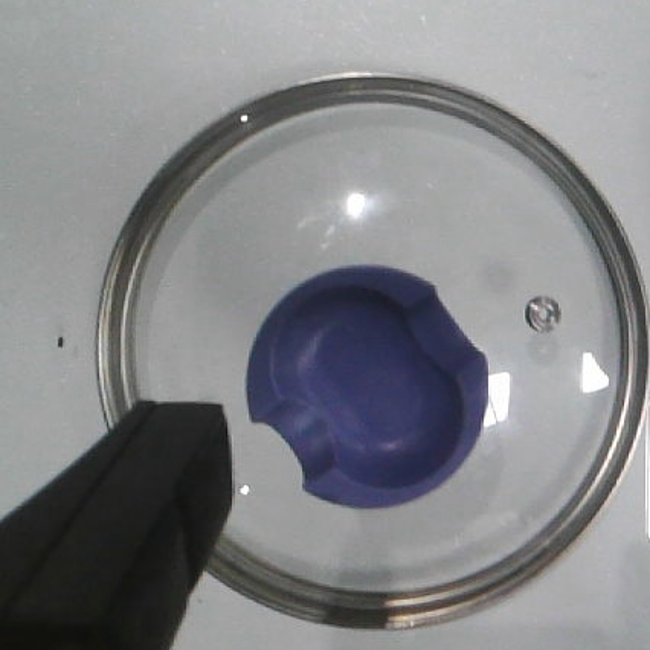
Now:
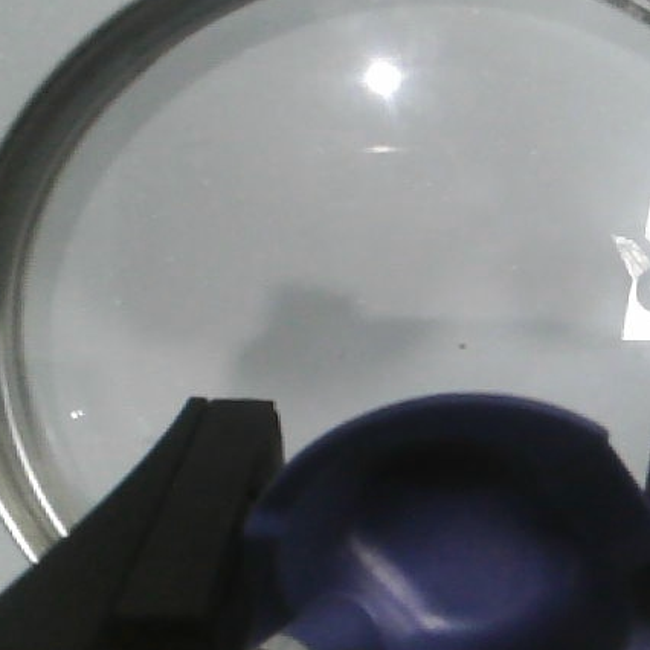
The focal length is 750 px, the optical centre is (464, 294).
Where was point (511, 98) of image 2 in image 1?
[408, 170]
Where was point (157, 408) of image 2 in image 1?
[207, 367]
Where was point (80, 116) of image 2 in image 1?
[179, 189]
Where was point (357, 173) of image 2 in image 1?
[326, 215]
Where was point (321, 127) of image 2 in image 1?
[305, 190]
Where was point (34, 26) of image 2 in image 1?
[160, 145]
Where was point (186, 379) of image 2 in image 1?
[226, 346]
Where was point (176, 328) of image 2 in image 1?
[221, 313]
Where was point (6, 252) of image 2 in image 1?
[132, 265]
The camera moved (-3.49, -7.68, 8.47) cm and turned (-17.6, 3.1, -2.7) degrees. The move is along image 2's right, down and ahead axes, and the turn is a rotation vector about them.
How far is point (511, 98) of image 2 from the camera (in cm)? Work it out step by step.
Match in image 1: (408, 170)
Lens distortion: small
Corrected for the turn = (408, 170) rotated by (17.6, -3.1, 2.7) degrees = (371, -93)
Parallax in y = -93 - 98 = -191 px
Pixels from centre = -93 - 294 = -387 px
Depth = (focal length × move down - pixels from centre × move ahead) / parallax = (750 × (-7.68) - (-387) × 8.47) / (-191) = (-5760 - (-3277.89)) / (-191) = -2482.11 / (-191) = 13.0 cm
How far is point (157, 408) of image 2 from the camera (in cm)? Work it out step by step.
Match in image 1: (207, 367)
Lens distortion: small
Corrected for the turn = (207, 367) rotated by (17.6, -3.1, 2.7) degrees = (157, 119)
Parallax in y = 119 - 408 = -289 px
Pixels from centre = 119 - 294 = -175 px
Depth = (focal length × move down - pixels from centre × move ahead) / parallax = (750 × (-7.68) - (-175) × 8.47) / (-289) = (-5760 - (-1482.25)) / (-289) = -4277.75 / (-289) = 14.8 cm
